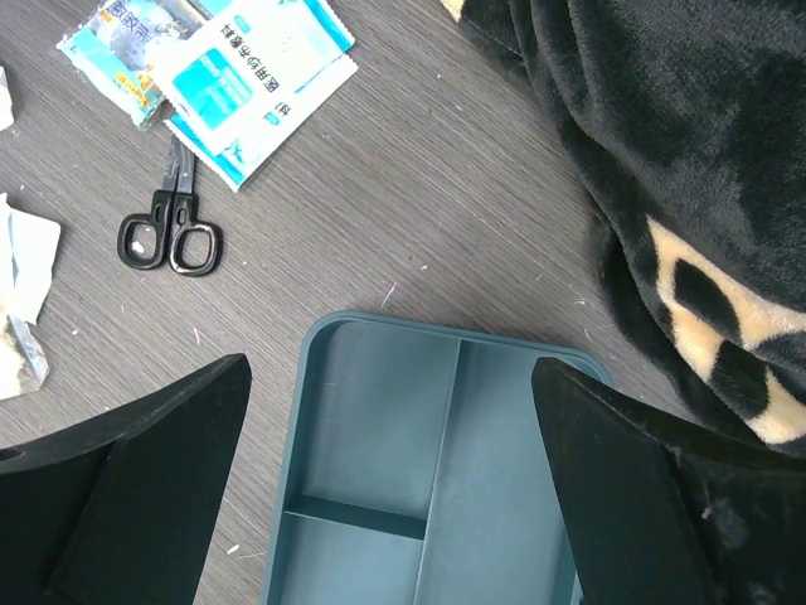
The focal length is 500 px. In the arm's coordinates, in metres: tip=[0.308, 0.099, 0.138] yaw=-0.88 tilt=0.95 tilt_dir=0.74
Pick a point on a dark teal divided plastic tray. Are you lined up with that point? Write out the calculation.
Dark teal divided plastic tray: at (418, 498)
Where the gripper would land if it went straight down: (406, 356)
Gap right in the image ~ 0.006 m
Gap up in the image ~ -0.078 m
Image right, in the arm's axes = (cos(yaw), sin(yaw)) = (cos(-0.88), sin(-0.88)) = (0.637, -0.771)
Image up, in the arm's axes = (-sin(yaw), cos(yaw)) = (0.771, 0.637)
Move = gap right * image right + gap up * image up = 0.006 * (0.637, -0.771) + (-0.078) * (0.771, 0.637) = (-0.056, -0.054) m
Goal = tip + move = (0.308, 0.099) + (-0.056, -0.054) = (0.252, 0.045) m
Length of the move = sqrt((-0.056)**2 + (-0.054)**2) = 0.078 m
Lined up (within 0.02 m)? 0.078 >= 0.02, so no
